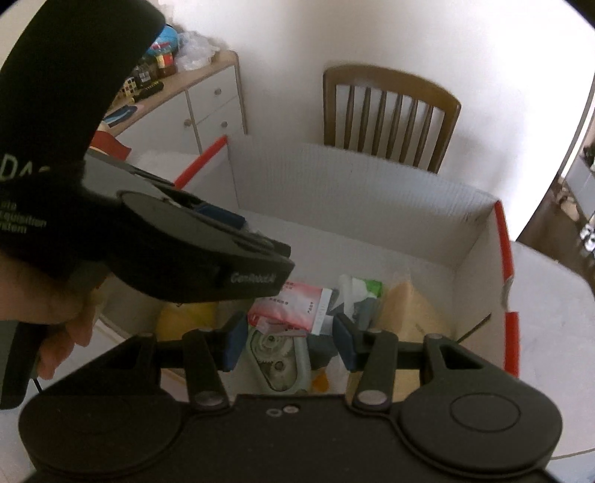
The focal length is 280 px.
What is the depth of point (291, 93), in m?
0.89
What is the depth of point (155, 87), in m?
0.63
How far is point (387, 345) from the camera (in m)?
0.08
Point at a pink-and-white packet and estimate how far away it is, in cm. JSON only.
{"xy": [300, 305], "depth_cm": 13.9}
